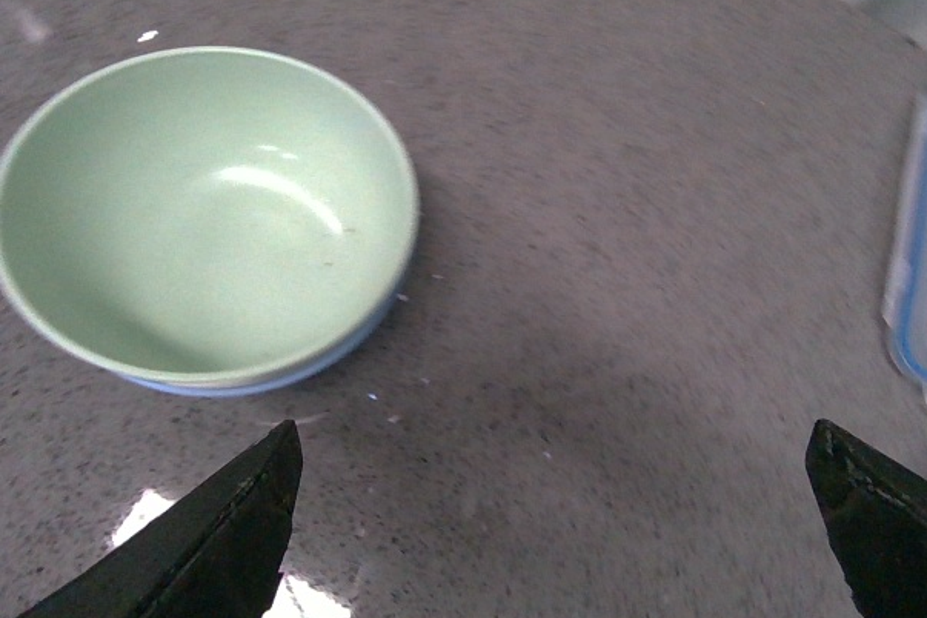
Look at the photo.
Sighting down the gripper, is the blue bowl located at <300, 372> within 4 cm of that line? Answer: No
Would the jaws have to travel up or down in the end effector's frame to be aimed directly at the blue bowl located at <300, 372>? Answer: Down
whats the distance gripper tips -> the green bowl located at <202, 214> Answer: 0.218 m
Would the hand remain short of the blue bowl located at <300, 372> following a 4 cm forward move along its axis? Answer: Yes
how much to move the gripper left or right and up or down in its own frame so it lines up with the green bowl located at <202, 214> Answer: Left by 0.134 m; down by 0.031 m
